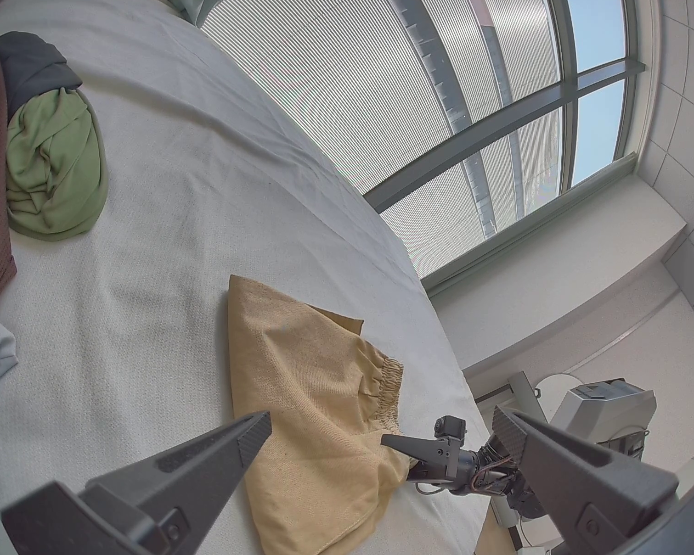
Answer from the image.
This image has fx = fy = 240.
Work out which of the spot at pixel x=558, y=381 and the spot at pixel x=199, y=265 is closer to the camera.
Answer: the spot at pixel x=199, y=265
Tell me the distance between the spot at pixel x=496, y=172 and the spot at pixel x=558, y=381.
Answer: approximately 2.11 m
How far back from the lens is the spot at pixel x=522, y=249?
Answer: approximately 1.79 m
